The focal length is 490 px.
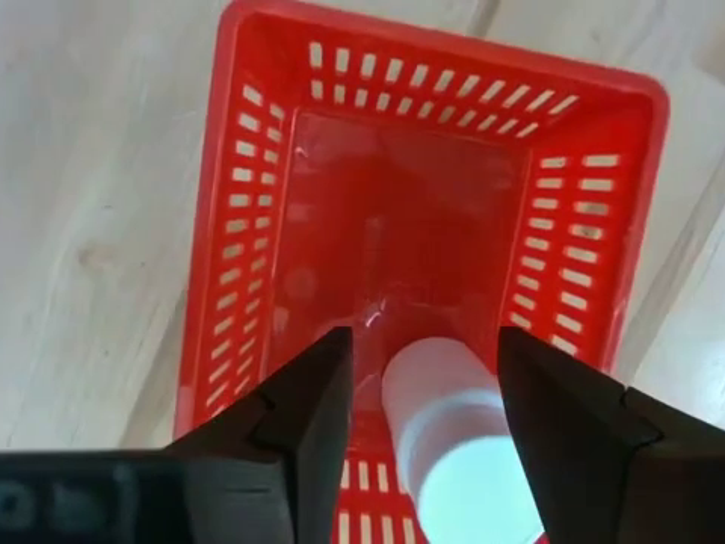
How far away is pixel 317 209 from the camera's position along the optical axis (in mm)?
174

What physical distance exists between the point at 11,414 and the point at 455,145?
0.617ft

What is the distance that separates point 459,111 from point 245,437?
0.395ft

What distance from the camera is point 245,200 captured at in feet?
0.45

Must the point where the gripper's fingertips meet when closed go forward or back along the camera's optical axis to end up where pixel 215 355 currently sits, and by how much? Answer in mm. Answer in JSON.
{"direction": "forward", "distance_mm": 26}

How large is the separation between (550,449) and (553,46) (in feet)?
0.49

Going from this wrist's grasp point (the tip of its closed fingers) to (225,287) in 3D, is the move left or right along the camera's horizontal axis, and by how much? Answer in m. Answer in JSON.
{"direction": "left", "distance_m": 0.053}

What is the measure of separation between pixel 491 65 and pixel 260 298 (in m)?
0.10

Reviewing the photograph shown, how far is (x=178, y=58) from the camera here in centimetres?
16.7

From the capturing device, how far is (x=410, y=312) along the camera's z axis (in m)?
0.18

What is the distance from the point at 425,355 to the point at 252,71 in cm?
10.4

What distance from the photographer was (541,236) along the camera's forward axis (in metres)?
0.16

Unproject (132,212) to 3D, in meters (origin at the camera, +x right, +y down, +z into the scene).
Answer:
(-0.079, -0.021, 0.175)

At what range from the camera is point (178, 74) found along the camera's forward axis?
168mm

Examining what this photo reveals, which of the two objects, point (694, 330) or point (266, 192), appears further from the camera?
point (694, 330)

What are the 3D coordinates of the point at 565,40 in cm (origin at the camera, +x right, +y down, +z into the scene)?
(7.3, -8.3, 17.1)

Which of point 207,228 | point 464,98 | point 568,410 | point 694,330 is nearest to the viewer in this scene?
point 568,410

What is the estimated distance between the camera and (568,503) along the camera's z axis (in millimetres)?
73

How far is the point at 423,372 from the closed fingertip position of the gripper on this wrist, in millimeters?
53

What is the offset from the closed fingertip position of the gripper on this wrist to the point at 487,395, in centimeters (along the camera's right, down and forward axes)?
(1.8, 1.7, 2.8)

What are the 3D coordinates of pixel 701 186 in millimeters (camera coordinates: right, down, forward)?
(132, -33, 183)

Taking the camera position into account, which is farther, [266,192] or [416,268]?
[416,268]

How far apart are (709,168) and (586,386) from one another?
157 mm

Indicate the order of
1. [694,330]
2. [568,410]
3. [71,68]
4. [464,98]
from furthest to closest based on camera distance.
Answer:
[694,330] → [71,68] → [464,98] → [568,410]

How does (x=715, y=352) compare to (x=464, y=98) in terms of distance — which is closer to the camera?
(x=464, y=98)

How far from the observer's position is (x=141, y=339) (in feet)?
0.60

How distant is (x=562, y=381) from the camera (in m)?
0.08
